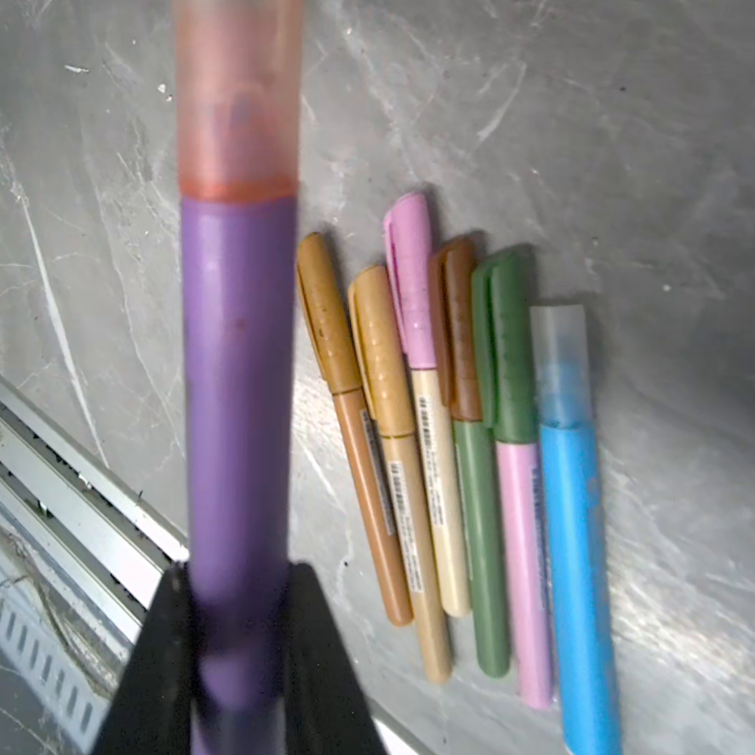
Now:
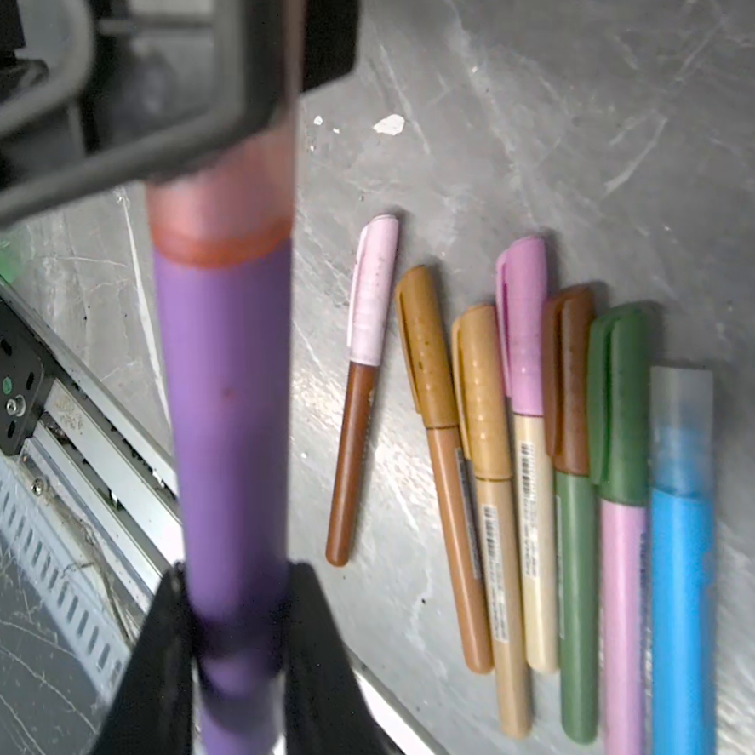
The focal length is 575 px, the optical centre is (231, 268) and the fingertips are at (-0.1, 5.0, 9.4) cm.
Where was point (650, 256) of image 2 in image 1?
[522, 200]
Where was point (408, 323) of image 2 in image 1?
[307, 293]
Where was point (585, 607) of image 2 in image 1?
[490, 546]
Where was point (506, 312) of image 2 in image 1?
[395, 270]
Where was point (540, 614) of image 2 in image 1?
[450, 560]
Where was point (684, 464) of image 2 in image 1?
[565, 397]
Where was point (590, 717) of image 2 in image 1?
[503, 651]
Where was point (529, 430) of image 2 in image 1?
[426, 383]
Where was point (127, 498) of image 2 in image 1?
[55, 505]
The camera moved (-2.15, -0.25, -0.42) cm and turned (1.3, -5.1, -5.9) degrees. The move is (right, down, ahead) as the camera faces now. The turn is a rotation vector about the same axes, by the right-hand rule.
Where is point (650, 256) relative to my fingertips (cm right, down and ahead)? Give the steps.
Match in image 1: (522, 200)
Lens distortion: small
Without the rotation = (522, 200) rotated by (-1.3, 5.1, 5.9) degrees = (594, 244)
Shift in x = 594 - 650 = -56 px
Pixels from centre = 594 - 231 = 363 px
Depth = (focal length * move right - pixels from centre * move ahead) / shift = (575 * (-2.15) - 363 * (-0.42)) / (-56) = (-1236.25 - (-152.46)) / (-56) = -1083.79 / (-56) = 19.4 cm
Right of the camera = (x - centre x) * depth / focal length = (650 - 231) * 19.4 / 575 = 14.1 cm
Down from the camera = (y - centre y) * depth / focal length = (256 - 268) * 19.4 / 575 = -0.4 cm
Offset = (right, down, depth) - fingertips = (14.1, -0.4, 19.4) - (-0.1, 5.0, 9.4) = (14.2, -5.4, 10.0) cm
Between the fingers? no
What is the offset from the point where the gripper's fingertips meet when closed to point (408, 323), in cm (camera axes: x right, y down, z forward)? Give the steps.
Match in image 1: (307, 293)
Lens distortion: small
Without the rotation = (307, 293) rotated by (-1.3, 5.1, 5.9) degrees = (356, 317)
Shift in x = 356 - 408 = -52 px
Pixels from centre = 356 - 231 = 125 px
Depth = (focal length * move right - pixels from centre * move ahead) / shift = (575 * (-2.15) - 125 * (-0.42)) / (-52) = (-1236.25 - (-52.5)) / (-52) = -1183.75 / (-52) = 22.8 cm
Right of the camera = (x - centre x) * depth / focal length = (408 - 231) * 22.8 / 575 = 7.0 cm
Down from the camera = (y - centre y) * depth / focal length = (323 - 268) * 22.8 / 575 = 2.2 cm
Offset = (right, down, depth) - fingertips = (7.0, 2.2, 22.8) - (-0.1, 5.0, 9.4) = (7.1, -2.8, 13.4) cm
Between the fingers? no
